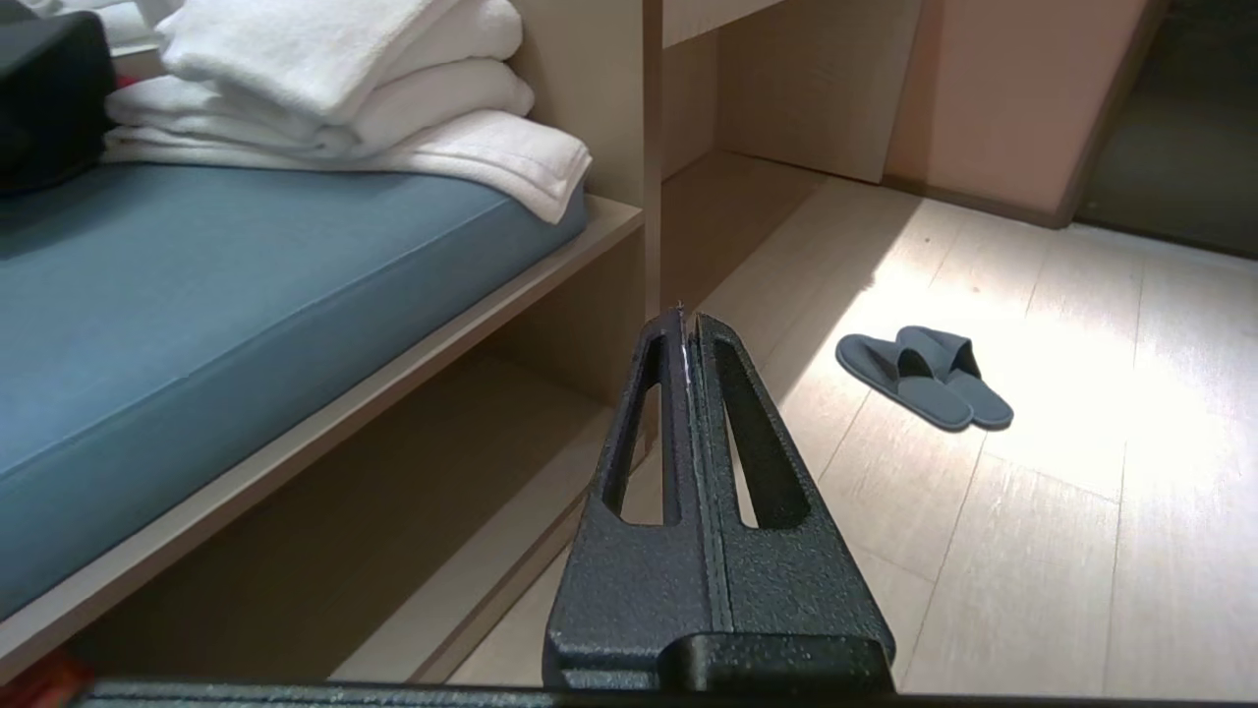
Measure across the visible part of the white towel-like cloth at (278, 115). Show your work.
Actual size: about 41.6 cm
Endpoints: (124, 124), (532, 102)
Size in the image = sqrt((532 - 124)^2 + (124 - 102)^2) = 409 px
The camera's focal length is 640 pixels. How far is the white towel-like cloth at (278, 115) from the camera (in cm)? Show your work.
Depth = focal length * actual size / size in the image = 640 * 41.6 / 409 = 65.1 cm
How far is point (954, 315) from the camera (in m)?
1.311
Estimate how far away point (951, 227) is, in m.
1.600
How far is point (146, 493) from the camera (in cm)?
40.2
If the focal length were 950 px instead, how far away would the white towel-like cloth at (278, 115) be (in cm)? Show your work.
Depth = focal length * actual size / size in the image = 950 * 41.6 / 409 = 96.6 cm
